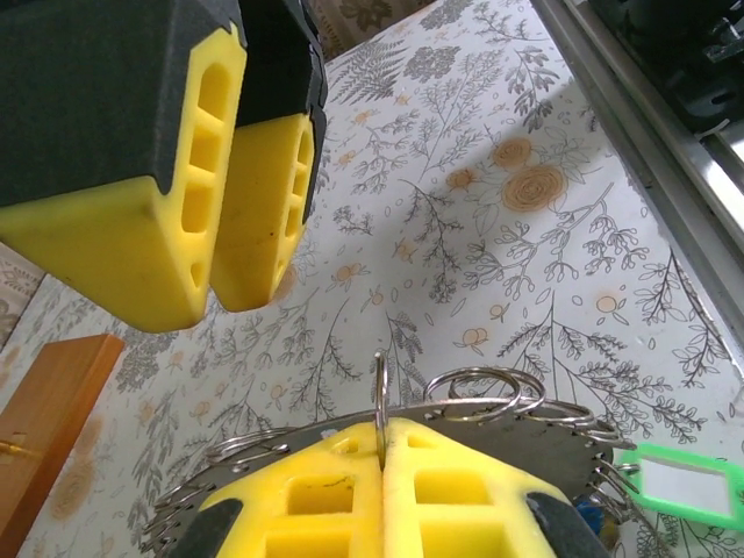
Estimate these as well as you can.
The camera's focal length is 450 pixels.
forward fingertip travel left to the green tag @ x=686, y=485 (millimeters) = 38
wrist cam up-down from the tool axis to the green tag @ x=686, y=485 (millimeters; positive means down) = 58
